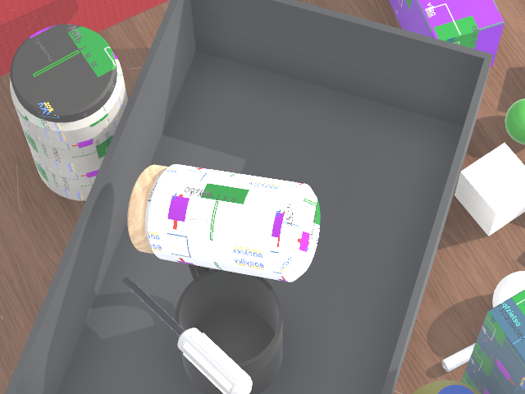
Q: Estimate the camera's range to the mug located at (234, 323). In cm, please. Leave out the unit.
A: 114.3
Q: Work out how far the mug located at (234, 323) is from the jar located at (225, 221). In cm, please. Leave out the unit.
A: 14.7
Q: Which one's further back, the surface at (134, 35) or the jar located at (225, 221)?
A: surface at (134, 35)
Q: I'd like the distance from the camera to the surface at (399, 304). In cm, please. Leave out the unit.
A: 115.2
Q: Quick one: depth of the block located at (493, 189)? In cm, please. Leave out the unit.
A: 114.7
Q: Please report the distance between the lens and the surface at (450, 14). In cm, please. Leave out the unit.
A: 118.4
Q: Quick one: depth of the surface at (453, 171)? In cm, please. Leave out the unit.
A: 107.2
